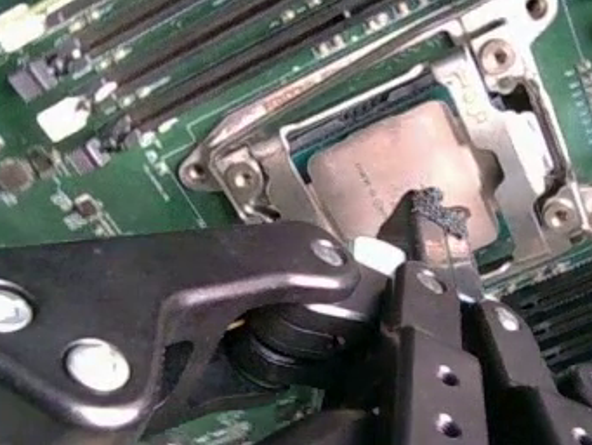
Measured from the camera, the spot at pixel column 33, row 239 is 20.0 cm away.
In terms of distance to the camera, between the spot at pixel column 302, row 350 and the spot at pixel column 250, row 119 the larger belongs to the spot at pixel column 250, row 119.
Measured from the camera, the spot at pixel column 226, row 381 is 10.7 cm away.
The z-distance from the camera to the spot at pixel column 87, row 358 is 7.2 cm.
